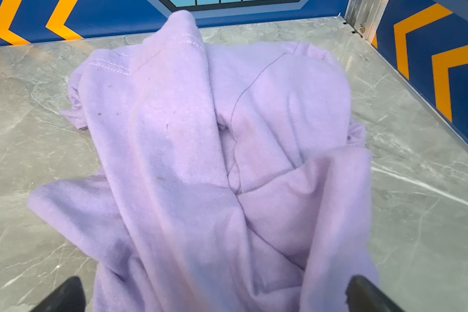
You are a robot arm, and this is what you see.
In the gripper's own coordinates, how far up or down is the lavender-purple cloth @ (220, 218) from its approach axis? 21mm down
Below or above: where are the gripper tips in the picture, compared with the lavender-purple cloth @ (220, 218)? below
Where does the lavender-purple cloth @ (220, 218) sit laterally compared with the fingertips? 4mm right
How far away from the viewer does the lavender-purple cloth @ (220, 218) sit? 154mm
